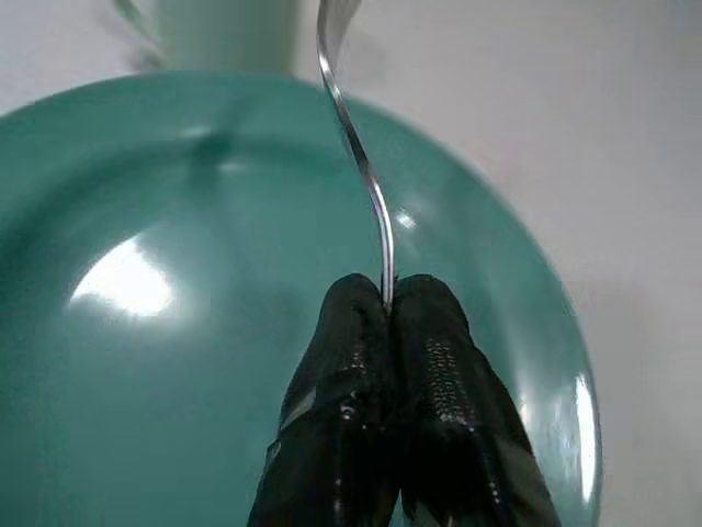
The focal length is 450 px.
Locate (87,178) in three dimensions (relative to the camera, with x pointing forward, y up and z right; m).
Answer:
(0.152, 0.029, -0.091)

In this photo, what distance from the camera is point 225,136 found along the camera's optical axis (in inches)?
6.80

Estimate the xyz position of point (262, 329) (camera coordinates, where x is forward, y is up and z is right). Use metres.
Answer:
(0.146, -0.022, -0.030)

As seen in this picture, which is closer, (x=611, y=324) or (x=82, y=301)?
(x=82, y=301)

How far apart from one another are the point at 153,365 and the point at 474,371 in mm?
106

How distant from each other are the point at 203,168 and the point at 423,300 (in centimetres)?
12.3

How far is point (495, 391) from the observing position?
0.210ft

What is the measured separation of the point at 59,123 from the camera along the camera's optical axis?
0.15 metres

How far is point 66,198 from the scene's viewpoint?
14.8 cm

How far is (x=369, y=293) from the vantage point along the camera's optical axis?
8.4 cm

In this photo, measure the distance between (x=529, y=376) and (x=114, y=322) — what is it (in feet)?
0.45

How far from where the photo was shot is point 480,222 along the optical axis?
0.17 meters

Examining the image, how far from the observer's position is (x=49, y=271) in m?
0.14

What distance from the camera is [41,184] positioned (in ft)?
0.47

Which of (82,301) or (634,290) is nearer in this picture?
(82,301)

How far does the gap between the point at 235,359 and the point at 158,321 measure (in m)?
0.03

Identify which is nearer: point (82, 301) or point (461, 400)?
point (461, 400)

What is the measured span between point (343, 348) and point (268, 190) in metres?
0.12

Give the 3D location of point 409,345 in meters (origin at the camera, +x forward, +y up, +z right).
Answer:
(0.073, -0.014, 0.009)

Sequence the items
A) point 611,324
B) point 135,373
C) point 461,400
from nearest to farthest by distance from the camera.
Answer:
point 461,400 < point 135,373 < point 611,324

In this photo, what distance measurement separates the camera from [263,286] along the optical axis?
0.16 metres

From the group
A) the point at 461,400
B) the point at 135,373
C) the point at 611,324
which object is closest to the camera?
the point at 461,400

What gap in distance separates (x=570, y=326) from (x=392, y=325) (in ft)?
0.35
